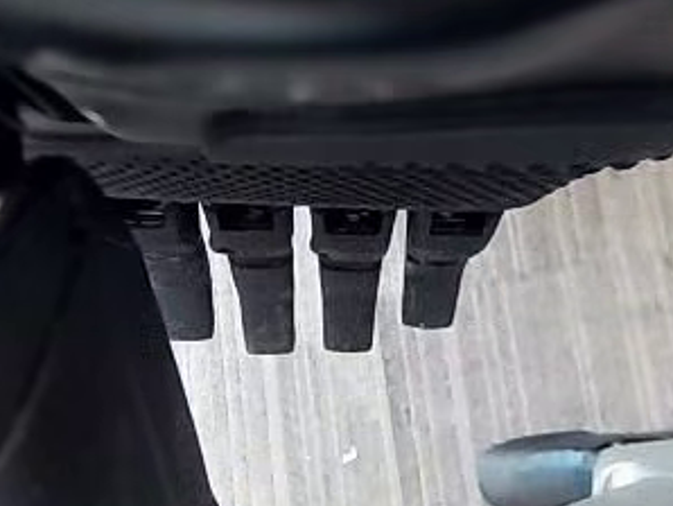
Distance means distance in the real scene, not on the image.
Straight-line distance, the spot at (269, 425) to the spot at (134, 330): 55 cm.
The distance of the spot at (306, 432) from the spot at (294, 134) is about 55 cm.
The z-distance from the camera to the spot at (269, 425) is 59 cm.
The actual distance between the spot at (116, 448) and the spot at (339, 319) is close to 12 cm.
